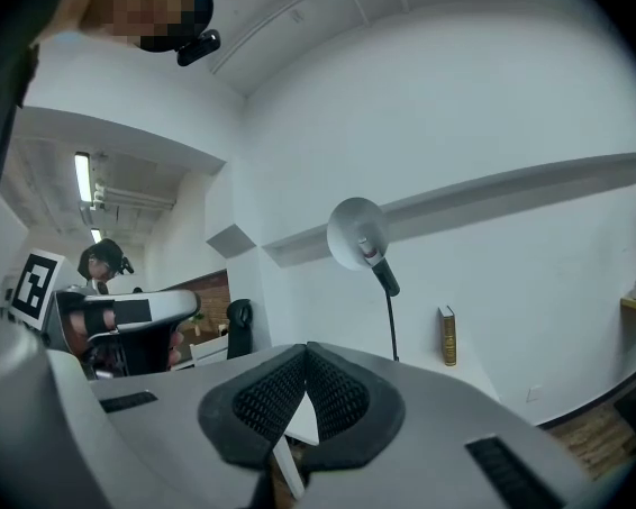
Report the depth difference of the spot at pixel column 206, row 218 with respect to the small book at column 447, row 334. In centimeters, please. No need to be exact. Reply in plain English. The spot at pixel column 206, row 218 is farther from the camera than the small book at column 447, row 334 by 61 cm.
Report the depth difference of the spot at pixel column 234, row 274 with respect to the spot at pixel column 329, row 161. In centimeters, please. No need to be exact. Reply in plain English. The spot at pixel column 234, row 274 is farther from the camera than the spot at pixel column 329, row 161 by 34 cm.
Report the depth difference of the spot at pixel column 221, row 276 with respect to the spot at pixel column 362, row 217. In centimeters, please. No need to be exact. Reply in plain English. The spot at pixel column 221, row 276 is farther from the camera than the spot at pixel column 362, row 217 by 132 cm.
